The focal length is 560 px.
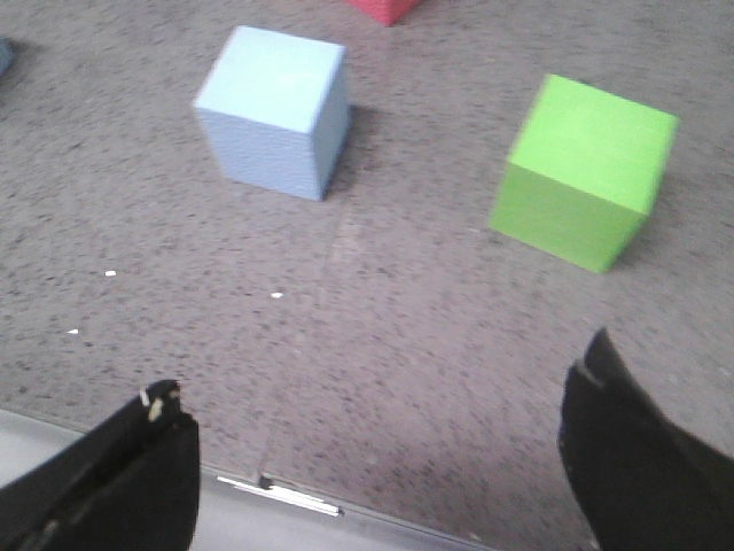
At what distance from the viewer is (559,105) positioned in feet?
0.892

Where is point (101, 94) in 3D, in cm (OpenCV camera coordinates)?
(-16.4, -10.5, 35.6)

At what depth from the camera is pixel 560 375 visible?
0.271 m

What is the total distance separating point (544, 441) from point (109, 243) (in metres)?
0.242

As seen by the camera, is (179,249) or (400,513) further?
(179,249)

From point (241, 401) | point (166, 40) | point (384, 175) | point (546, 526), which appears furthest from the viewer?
point (166, 40)

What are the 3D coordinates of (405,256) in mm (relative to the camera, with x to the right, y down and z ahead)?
(22, -3, 302)

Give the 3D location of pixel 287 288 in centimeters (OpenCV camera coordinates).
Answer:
(-4.0, 1.4, 29.4)

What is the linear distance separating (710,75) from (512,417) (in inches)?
10.26

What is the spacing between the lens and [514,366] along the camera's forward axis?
10.77 inches

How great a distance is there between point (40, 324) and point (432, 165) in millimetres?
225

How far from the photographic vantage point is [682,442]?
0.083 meters

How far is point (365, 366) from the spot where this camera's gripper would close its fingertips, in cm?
15.9

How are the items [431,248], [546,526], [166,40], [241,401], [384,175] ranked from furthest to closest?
1. [166,40]
2. [384,175]
3. [431,248]
4. [241,401]
5. [546,526]

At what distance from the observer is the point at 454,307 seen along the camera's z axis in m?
0.288

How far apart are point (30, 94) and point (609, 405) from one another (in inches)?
15.08

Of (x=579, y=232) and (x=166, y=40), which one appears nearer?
(x=579, y=232)

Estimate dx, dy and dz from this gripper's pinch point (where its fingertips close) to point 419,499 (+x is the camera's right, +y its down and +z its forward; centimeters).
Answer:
(2.1, 7.2, 13.1)

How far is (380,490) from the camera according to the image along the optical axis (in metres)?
0.250

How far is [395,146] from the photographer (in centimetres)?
33.6

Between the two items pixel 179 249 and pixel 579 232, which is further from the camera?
pixel 179 249

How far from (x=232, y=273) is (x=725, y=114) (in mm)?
307

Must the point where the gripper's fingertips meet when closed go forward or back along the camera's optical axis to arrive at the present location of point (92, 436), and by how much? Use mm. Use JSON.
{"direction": "back", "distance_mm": 26}

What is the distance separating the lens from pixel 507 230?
0.303 m

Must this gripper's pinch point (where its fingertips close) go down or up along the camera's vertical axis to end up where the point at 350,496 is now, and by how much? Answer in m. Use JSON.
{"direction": "down", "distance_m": 0.071}

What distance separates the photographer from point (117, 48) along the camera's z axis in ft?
1.230
